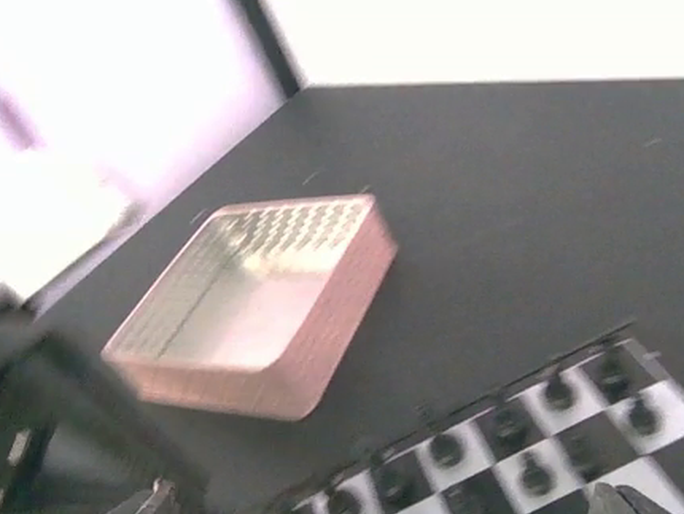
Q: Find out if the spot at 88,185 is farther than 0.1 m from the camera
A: Yes
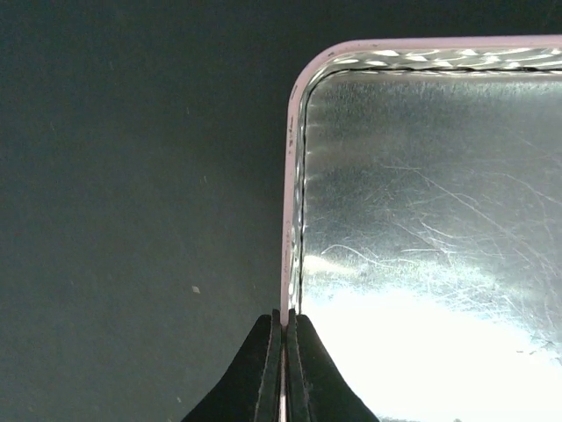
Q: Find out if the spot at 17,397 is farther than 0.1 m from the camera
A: Yes
